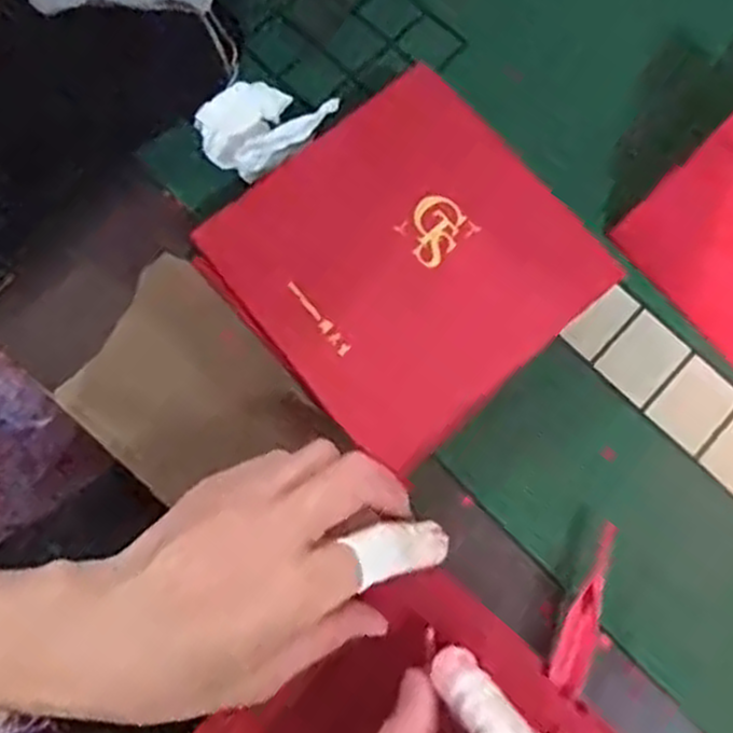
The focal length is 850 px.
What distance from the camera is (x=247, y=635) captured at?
0.31 meters

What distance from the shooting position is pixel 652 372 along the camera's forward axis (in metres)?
0.41

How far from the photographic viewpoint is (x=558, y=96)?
433 millimetres

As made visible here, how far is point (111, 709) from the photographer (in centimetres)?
30.8

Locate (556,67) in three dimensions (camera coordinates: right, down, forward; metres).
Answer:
(0.101, -0.159, 0.431)

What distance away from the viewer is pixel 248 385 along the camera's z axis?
407 millimetres

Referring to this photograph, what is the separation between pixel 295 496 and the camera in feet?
1.06

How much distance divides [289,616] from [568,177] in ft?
0.84

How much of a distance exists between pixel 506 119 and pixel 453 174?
7.3cm

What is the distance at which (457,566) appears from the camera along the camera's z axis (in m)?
0.38

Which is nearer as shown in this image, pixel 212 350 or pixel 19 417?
pixel 212 350

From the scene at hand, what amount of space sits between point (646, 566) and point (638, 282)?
0.13 m

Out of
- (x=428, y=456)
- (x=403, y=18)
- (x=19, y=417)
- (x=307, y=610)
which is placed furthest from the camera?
(x=19, y=417)

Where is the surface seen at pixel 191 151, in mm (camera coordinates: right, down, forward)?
(-88, -109, 411)

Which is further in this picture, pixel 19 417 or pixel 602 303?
pixel 19 417

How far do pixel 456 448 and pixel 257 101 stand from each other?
19.5 centimetres

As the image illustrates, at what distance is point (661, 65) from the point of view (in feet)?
1.41

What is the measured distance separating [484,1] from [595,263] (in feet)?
0.51

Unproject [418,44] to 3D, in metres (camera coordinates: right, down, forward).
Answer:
(0.027, -0.170, 0.425)

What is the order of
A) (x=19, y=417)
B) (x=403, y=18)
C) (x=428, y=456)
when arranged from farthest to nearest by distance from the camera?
(x=19, y=417) > (x=403, y=18) > (x=428, y=456)

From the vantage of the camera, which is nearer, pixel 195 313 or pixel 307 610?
pixel 307 610

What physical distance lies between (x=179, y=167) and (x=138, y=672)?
0.23 meters

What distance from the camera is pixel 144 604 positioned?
307mm
